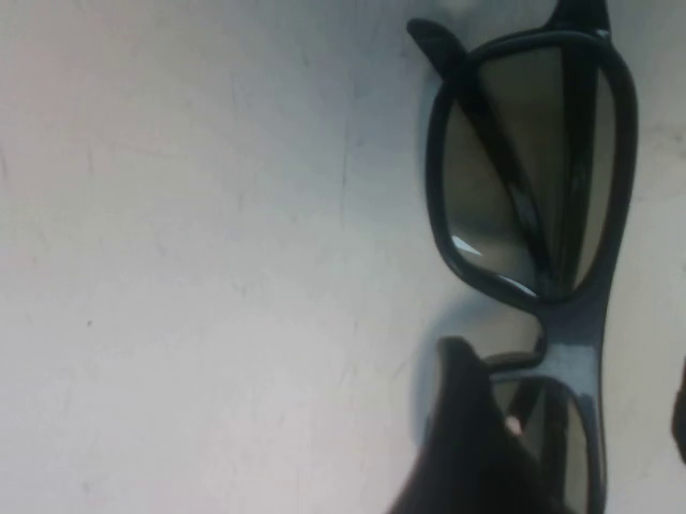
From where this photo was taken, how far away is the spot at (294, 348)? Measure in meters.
About 0.168 m
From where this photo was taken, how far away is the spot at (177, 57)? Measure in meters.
About 0.146 m
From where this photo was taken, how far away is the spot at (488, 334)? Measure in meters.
About 0.172 m
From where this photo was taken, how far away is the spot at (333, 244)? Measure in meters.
About 0.161 m
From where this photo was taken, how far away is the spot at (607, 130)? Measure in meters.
About 0.155 m
